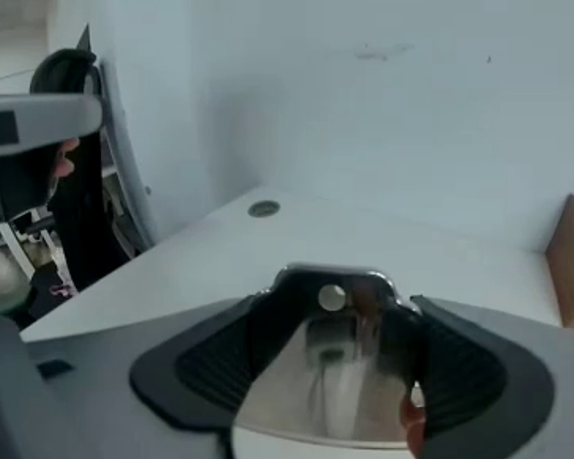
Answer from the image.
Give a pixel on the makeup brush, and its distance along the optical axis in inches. I don't see any makeup brush in this image.
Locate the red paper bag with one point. I'd need a view that shows the red paper bag, and this one doesn't.
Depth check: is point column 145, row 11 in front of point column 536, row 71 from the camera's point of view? nope
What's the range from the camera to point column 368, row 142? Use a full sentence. The distance between the lens and point column 368, row 142 is 15.0 inches.
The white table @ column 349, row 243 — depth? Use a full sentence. From where the picture was taken, the white table @ column 349, row 243 is about 15.4 inches away.
